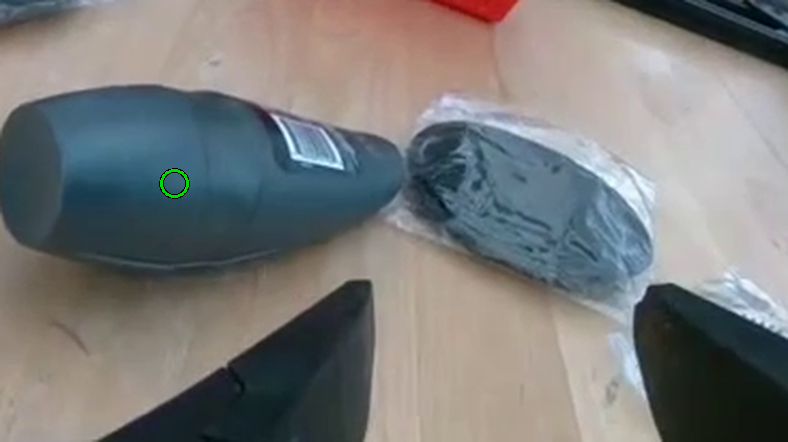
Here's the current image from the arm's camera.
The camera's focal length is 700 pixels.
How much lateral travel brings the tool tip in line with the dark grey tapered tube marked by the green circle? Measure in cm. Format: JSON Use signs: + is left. {"left_cm": 7.0}
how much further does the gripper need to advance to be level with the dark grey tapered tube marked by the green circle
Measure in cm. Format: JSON {"answer_cm": 5.4}
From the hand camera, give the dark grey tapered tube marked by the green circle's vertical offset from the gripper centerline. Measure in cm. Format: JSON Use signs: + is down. {"down_cm": -0.1}
